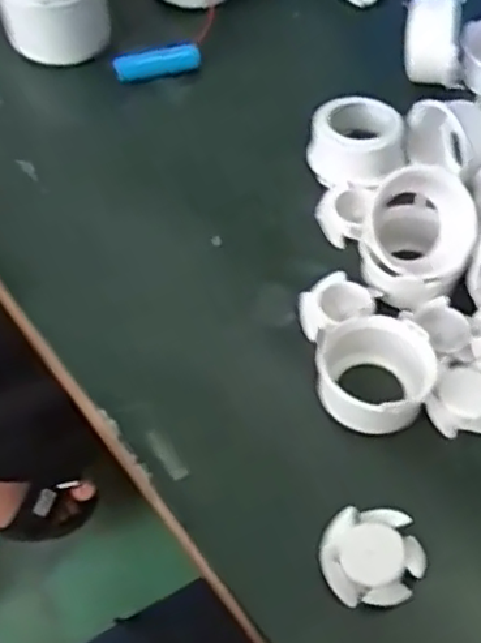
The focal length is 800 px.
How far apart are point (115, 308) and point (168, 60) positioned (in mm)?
171

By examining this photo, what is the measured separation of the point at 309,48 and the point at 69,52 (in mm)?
162

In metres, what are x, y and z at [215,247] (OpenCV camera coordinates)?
(-0.011, -0.038, 0.436)

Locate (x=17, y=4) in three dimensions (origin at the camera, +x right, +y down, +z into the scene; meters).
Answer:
(-0.119, -0.175, 0.486)

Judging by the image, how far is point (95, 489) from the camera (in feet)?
3.26

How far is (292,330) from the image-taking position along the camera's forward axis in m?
0.40

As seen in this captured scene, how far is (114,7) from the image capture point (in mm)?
543

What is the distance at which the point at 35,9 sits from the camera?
488 millimetres

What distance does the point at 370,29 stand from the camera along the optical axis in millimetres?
576

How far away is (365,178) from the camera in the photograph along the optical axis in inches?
17.58

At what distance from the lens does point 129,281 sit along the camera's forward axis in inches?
17.58

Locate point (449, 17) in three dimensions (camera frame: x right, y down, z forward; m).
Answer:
(0.124, -0.178, 0.468)

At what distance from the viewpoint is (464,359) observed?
0.38m

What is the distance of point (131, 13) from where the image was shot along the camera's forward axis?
21.69 inches
